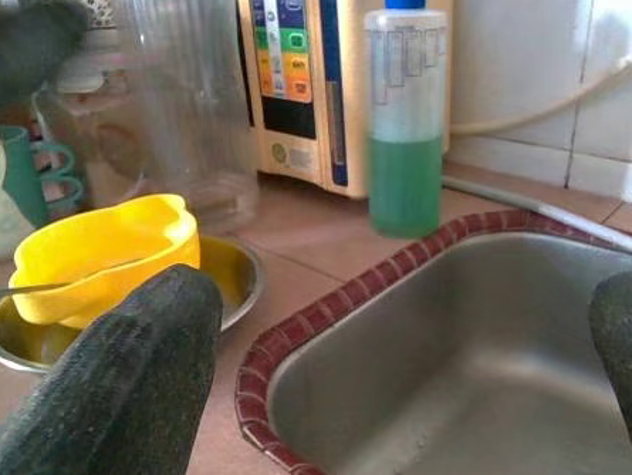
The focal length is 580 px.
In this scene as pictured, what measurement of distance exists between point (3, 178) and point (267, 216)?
0.674 ft

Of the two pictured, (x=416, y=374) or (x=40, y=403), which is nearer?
(x=40, y=403)

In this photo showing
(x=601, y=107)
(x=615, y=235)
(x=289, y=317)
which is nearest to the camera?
(x=289, y=317)

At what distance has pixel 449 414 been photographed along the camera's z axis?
0.481 meters

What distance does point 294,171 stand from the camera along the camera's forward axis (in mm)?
536

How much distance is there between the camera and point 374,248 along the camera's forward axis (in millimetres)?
454

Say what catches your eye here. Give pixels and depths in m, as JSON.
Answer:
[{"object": "shallow steel dish", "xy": [233, 276], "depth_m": 0.390}, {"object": "yellow bowl", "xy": [104, 252], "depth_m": 0.404}]

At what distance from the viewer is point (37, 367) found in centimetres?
31.0

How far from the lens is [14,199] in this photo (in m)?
0.460

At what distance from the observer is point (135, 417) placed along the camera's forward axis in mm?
68

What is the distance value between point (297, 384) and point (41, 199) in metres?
0.276

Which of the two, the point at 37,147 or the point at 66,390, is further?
the point at 37,147

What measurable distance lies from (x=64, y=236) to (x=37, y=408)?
355 millimetres

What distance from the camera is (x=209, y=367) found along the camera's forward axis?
9.5 cm

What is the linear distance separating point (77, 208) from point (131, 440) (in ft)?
1.586

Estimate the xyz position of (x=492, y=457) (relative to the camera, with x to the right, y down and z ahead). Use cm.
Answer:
(14.1, 17.6, 44.3)

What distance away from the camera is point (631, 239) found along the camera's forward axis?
0.428 meters

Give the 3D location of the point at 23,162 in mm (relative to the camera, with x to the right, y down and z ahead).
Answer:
(-226, -58, 464)
